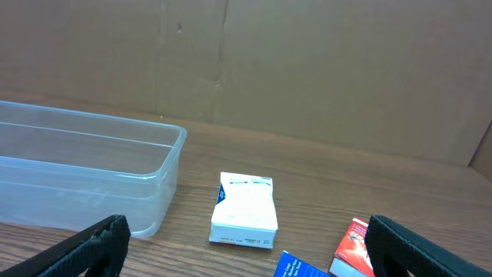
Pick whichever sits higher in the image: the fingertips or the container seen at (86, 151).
the container seen at (86, 151)
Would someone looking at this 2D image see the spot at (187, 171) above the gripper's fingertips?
yes
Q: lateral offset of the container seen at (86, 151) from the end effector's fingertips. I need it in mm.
248 mm to the left
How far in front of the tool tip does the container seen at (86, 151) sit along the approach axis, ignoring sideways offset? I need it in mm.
270 mm
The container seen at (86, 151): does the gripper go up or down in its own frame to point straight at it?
down
